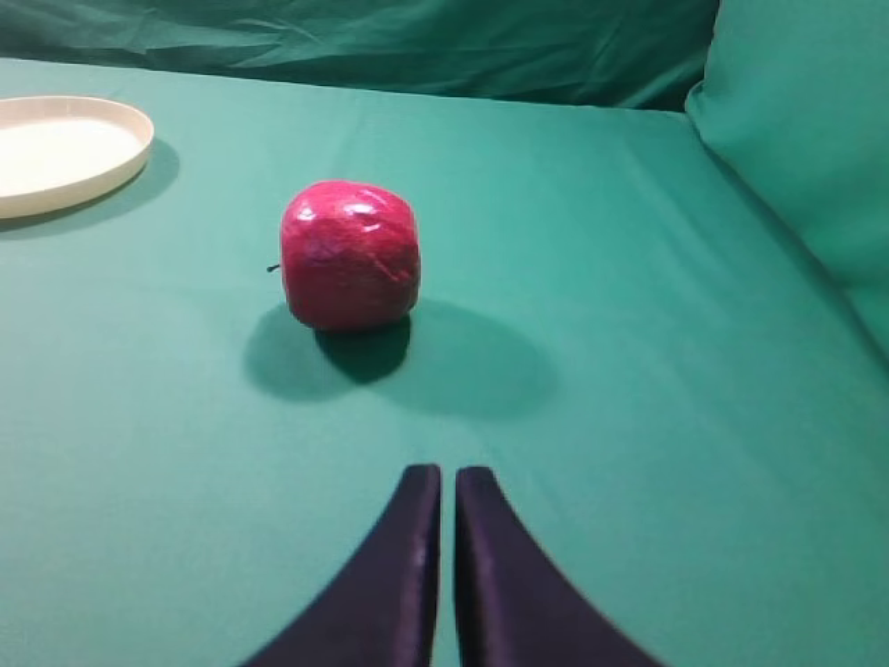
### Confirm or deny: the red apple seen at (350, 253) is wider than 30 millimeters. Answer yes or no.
Yes.

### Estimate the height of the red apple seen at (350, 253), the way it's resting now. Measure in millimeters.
76 millimeters.

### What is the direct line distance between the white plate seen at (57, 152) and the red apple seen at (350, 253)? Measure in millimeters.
335 millimeters.

